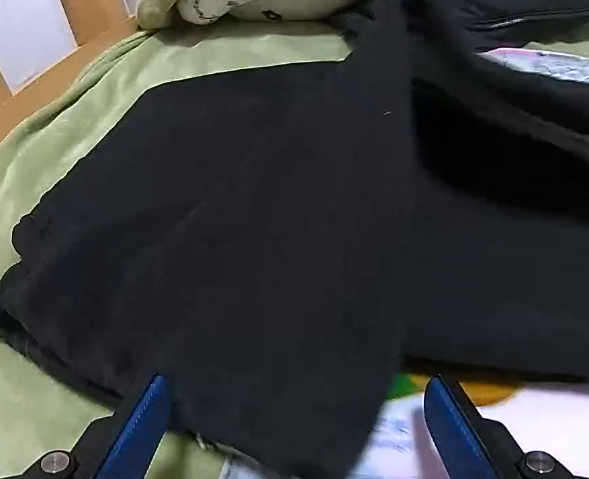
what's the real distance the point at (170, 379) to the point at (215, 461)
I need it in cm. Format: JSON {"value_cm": 3.4}
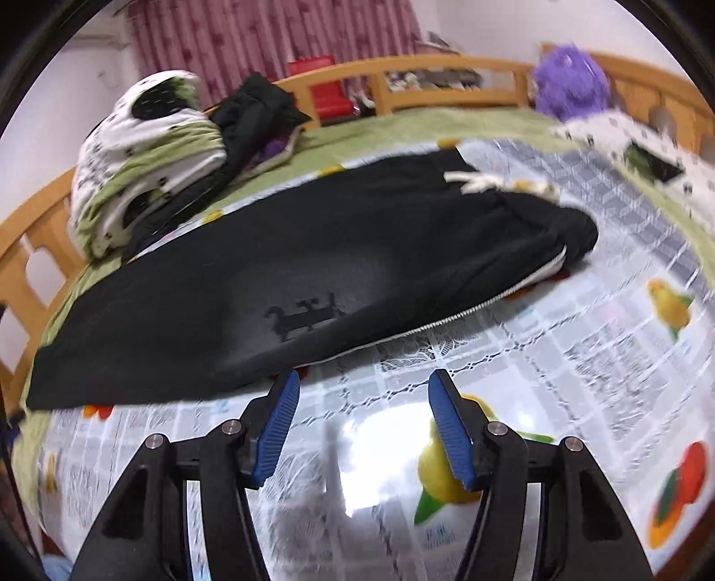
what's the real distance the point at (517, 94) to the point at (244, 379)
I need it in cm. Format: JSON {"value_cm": 138.2}
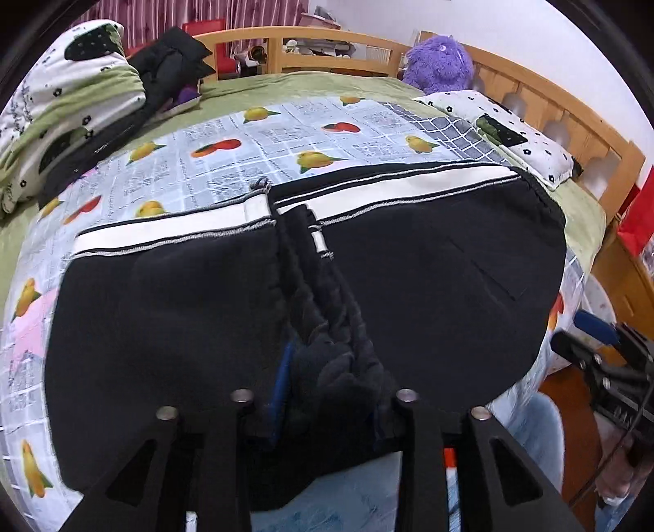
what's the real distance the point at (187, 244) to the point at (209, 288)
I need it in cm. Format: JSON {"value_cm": 5.0}
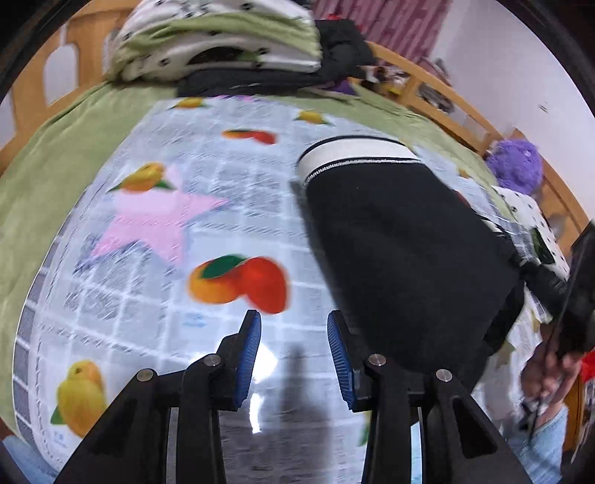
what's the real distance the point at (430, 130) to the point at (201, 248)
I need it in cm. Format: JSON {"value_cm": 104.1}
